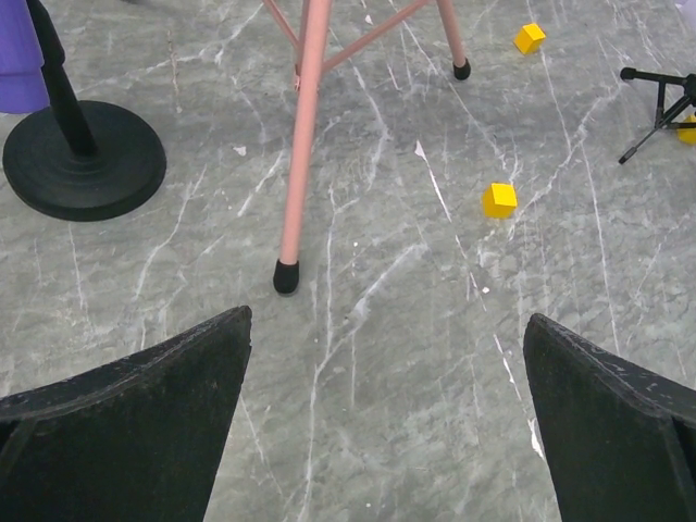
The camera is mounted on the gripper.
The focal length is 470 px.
Prompt: left/right distance from the fingertips to the stand at pixel (85,157)
(A) right by 24.4 centimetres
(B) left by 24.4 centimetres
Response: B

Prompt: How much more forward travel do the fingers need to be level with the stand at pixel (85,157)?
(A) 36.4 centimetres
(B) 12.0 centimetres
(C) 20.9 centimetres
Response: C

